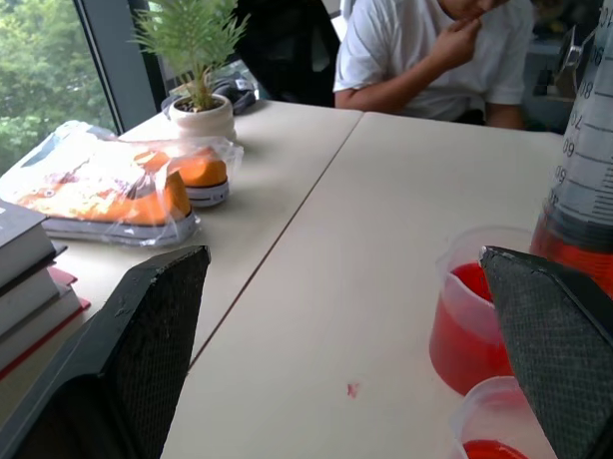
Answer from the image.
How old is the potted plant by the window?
I can't tell the plant's age from this photo.
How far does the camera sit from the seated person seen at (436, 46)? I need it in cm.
89.7 cm.
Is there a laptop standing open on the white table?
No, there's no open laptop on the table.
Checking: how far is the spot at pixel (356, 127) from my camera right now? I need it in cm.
70.6 cm.
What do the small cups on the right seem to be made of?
They seem to be made of translucent plastic.
